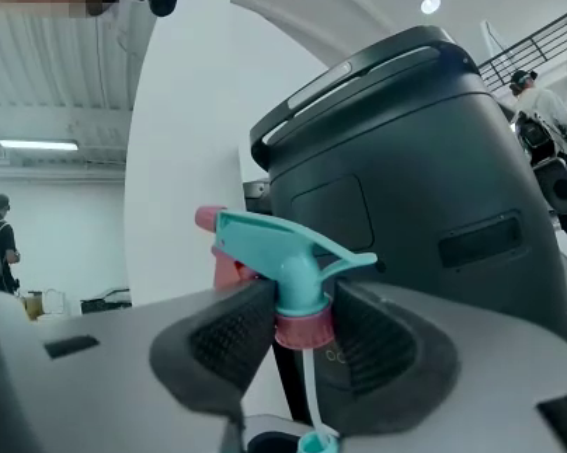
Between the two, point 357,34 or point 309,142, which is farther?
point 357,34

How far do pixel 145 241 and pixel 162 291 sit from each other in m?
0.090

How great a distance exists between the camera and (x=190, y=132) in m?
0.414

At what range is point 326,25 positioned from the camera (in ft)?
10.747

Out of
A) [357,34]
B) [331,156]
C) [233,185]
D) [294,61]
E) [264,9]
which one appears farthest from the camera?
[357,34]

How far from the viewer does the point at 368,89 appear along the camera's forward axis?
29.3 centimetres

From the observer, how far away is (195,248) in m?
0.399

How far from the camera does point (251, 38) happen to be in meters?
1.943

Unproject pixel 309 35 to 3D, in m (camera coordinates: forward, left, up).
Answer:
(3.444, -0.497, 4.161)

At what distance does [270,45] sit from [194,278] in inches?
113.30

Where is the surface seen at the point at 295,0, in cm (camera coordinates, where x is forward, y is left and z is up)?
(258.5, -11.8, 421.0)

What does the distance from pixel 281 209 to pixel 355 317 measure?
368 mm

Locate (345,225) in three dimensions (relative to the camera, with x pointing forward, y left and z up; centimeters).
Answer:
(34.1, -10.2, 0.0)

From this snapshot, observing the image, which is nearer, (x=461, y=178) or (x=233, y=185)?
(x=461, y=178)

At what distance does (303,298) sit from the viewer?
113 millimetres

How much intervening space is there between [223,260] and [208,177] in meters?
0.349

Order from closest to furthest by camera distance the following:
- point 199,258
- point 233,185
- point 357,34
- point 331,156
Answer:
point 331,156 < point 199,258 < point 233,185 < point 357,34

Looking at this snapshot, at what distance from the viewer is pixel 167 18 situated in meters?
0.388

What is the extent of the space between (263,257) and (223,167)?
383mm

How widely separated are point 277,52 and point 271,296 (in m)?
2.971

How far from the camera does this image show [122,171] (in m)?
3.117

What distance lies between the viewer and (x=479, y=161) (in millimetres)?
208

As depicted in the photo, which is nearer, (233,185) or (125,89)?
(233,185)
